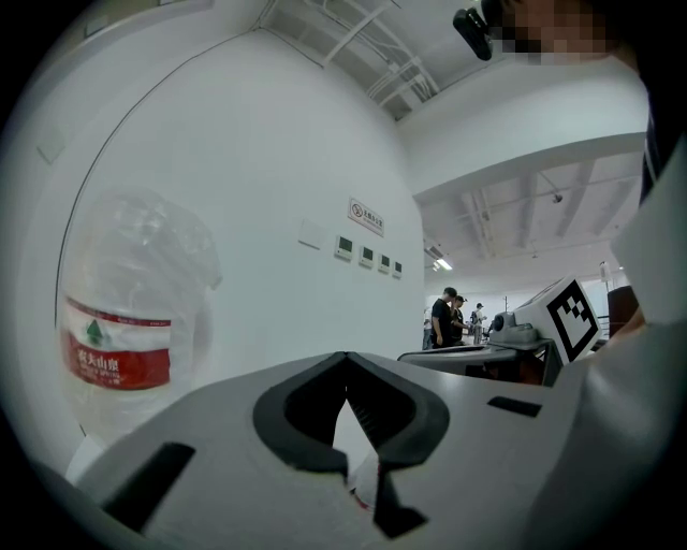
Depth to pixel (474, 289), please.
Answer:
about 185.6 in
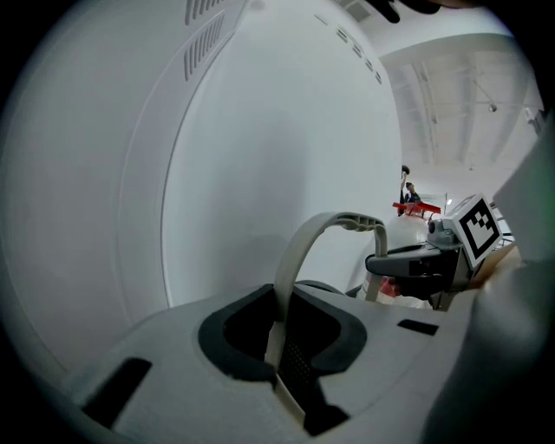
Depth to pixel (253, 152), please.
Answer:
about 8.5 in
